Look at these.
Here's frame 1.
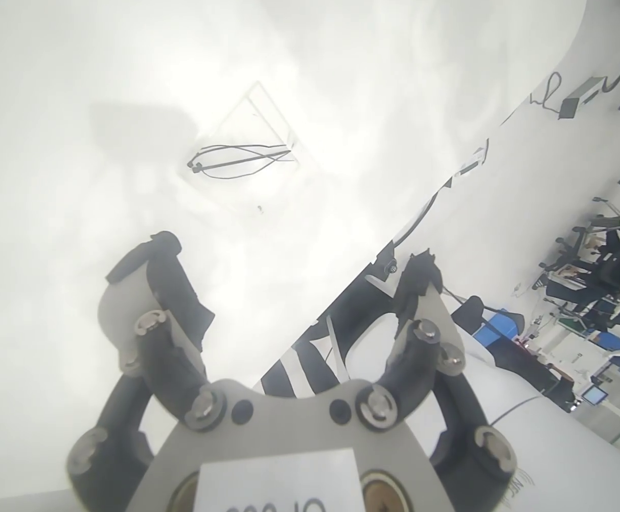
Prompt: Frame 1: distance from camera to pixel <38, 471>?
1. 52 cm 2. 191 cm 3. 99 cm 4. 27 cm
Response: 4

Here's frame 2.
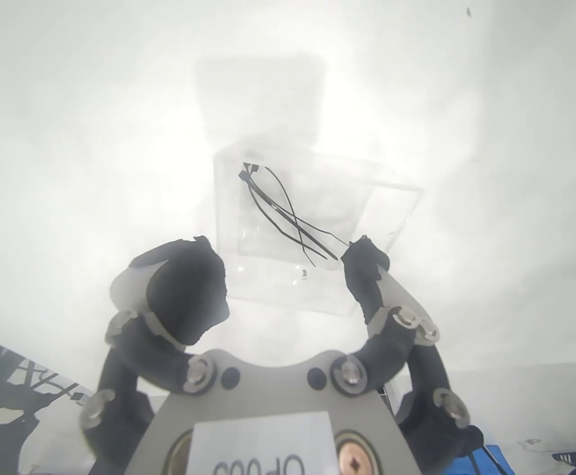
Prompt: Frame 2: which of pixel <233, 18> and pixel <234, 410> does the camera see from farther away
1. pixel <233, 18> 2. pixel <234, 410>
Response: 1

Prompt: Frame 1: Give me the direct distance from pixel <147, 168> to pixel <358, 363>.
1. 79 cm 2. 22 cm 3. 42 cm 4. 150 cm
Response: 3

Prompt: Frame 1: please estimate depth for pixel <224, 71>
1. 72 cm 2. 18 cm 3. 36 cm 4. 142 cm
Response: 2

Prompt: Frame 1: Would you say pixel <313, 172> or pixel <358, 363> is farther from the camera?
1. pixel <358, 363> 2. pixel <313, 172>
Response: 1

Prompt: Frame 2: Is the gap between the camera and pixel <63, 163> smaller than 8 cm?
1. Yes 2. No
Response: 2

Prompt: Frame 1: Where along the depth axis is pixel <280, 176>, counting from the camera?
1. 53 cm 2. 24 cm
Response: 2

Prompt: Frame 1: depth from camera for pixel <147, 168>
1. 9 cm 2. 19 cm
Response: 2

